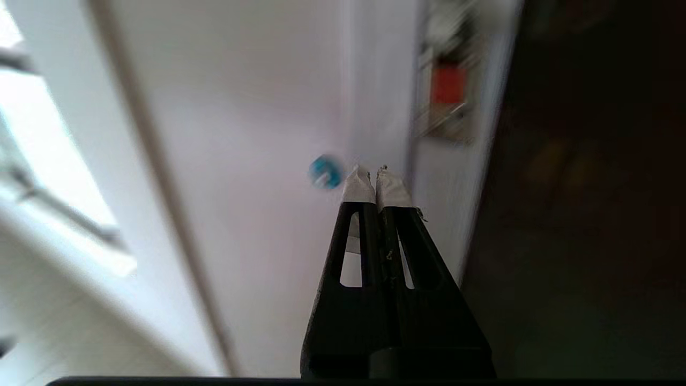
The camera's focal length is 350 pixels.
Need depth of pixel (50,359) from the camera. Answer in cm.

approx. 153.8 centimeters

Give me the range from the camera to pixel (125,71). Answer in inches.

approx. 26.5 inches

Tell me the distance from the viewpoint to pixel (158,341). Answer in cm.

approx. 157.3 centimeters

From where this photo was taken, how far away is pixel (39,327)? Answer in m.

approx. 1.681 meters

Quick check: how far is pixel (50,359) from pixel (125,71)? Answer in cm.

approx. 159.5 centimeters

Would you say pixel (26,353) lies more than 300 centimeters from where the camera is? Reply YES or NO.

NO

